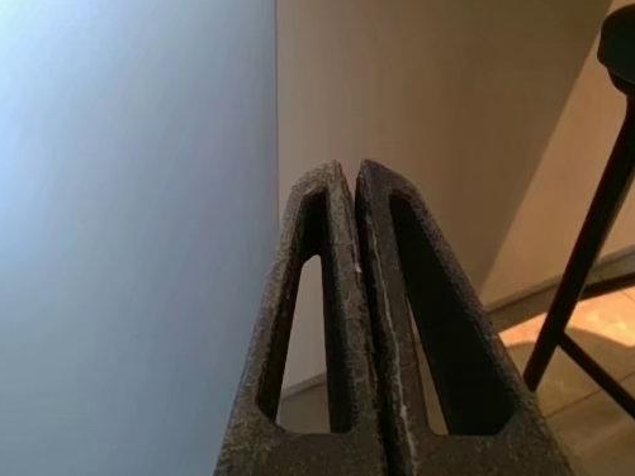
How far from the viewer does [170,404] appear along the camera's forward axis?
937 mm

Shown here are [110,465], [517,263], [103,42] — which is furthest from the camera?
[517,263]

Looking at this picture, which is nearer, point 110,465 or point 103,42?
point 103,42

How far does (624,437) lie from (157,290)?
30.61 inches

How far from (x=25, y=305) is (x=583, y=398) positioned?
894mm

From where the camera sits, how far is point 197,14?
2.317 feet

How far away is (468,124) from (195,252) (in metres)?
0.432

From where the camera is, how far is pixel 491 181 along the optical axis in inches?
45.99

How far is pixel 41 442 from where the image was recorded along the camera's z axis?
86.2cm

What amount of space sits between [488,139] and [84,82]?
2.000ft

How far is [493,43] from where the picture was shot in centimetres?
102.8

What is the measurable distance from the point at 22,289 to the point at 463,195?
628 millimetres

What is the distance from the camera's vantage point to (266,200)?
85.0 cm

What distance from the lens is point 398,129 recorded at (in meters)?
1.017

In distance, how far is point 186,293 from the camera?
0.862 m

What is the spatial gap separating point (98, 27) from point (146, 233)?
0.214 metres

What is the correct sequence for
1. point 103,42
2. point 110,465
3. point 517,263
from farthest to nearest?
1. point 517,263
2. point 110,465
3. point 103,42

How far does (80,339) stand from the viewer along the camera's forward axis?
820mm

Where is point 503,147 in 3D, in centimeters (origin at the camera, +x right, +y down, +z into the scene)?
(25.4, -12.5, 114.2)

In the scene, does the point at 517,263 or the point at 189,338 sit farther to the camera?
the point at 517,263

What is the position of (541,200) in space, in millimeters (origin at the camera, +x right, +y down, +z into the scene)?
(336, -57, 1255)

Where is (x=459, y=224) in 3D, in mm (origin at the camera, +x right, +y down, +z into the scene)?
(198, -20, 1174)
